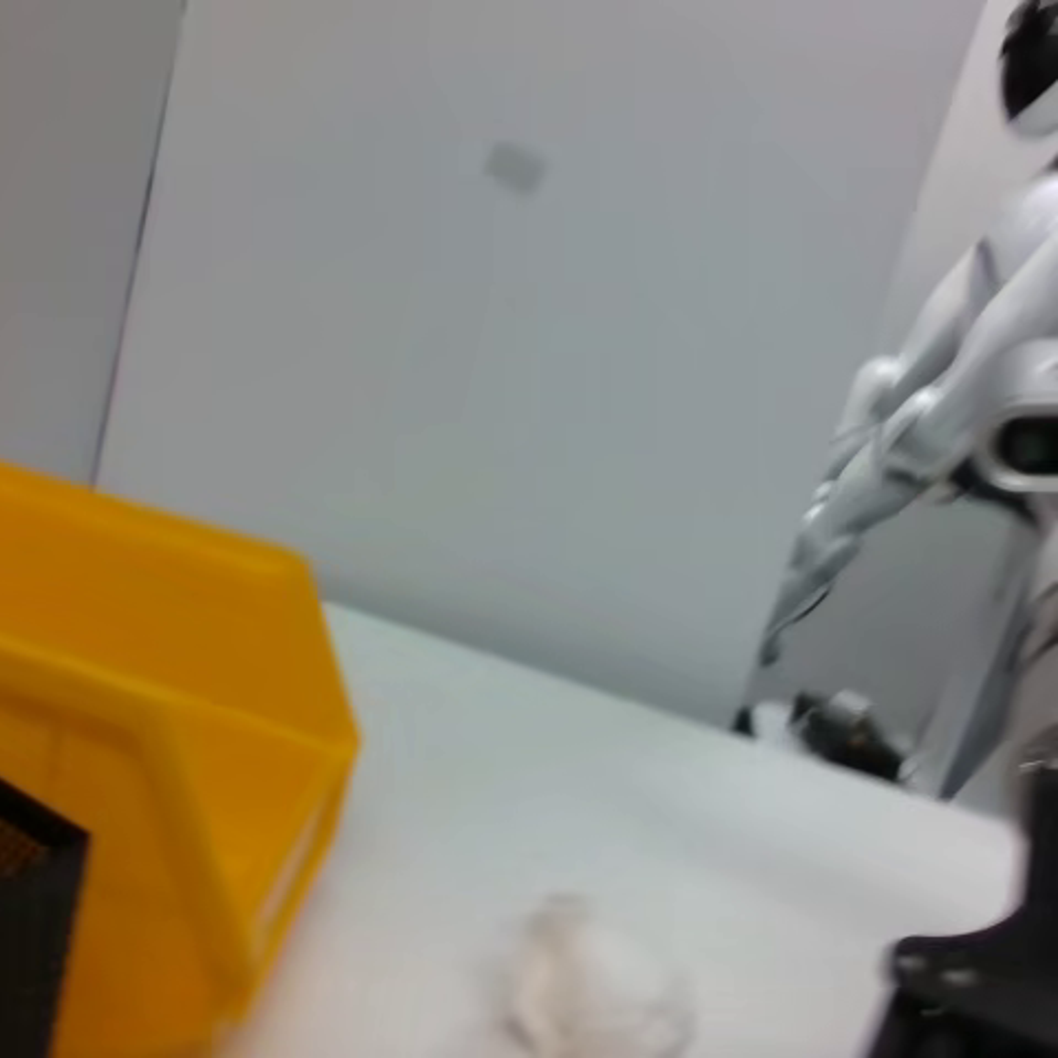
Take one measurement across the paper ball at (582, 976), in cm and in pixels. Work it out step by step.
Actual size ≈ 5.4 cm
Opposite edges: (510, 976), (682, 976)
Apparent size = 682 − 510 = 172 px
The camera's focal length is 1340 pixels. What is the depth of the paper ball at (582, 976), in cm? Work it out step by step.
Depth = focal length × actual size / apparent size = 1340 × 5.4 / 172 = 42.1 cm
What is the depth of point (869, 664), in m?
2.558
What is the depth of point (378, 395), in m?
0.769
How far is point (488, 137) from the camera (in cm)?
72.7
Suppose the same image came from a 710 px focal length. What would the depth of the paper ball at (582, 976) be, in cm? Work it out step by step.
Depth = focal length × actual size / apparent size = 710 × 5.4 / 172 = 22.3 cm
